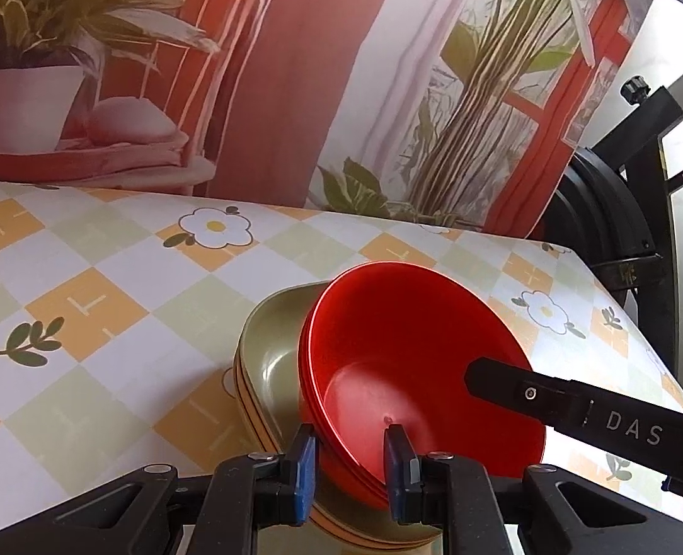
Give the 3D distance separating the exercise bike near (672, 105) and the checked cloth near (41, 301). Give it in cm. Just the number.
84.4
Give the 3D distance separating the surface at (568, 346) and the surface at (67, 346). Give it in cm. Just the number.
40.2
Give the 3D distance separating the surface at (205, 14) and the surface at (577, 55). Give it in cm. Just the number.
47.0
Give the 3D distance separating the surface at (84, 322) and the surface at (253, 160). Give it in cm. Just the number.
30.1
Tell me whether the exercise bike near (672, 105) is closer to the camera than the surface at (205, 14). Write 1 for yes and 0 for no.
0
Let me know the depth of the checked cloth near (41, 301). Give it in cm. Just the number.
24.3
